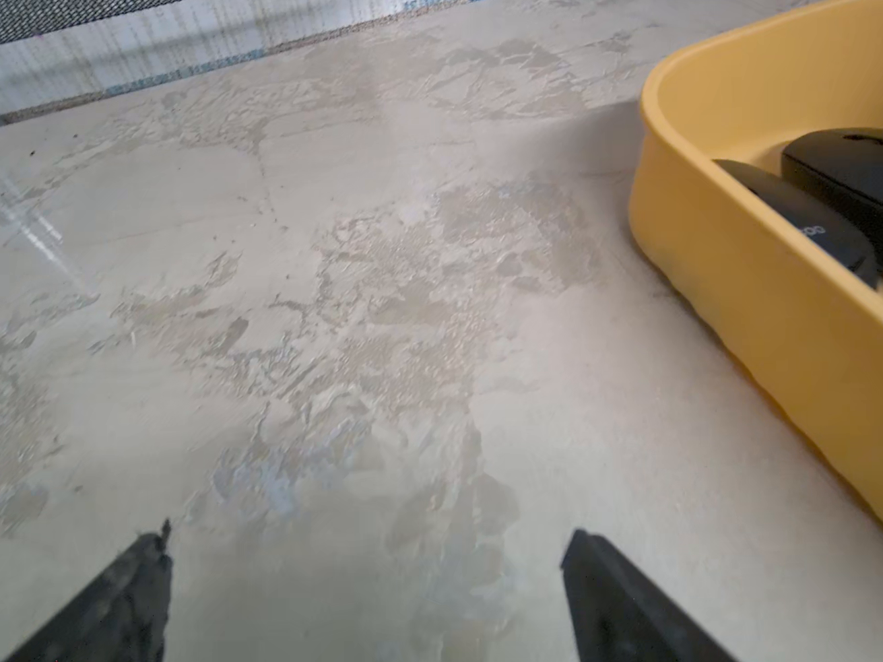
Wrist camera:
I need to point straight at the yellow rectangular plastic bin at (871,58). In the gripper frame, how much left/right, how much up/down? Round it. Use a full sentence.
In the gripper frame, pointing the fingers straight at the yellow rectangular plastic bin at (871,58) calls for a shift of 9 inches right and 3 inches up.
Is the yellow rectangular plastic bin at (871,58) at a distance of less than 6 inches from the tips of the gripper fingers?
no
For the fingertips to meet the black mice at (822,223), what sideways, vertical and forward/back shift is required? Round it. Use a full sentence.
Expressed in the hand's own frame, the displacement to the black mice at (822,223) is 6 inches right, 1 inch up and 4 inches forward.
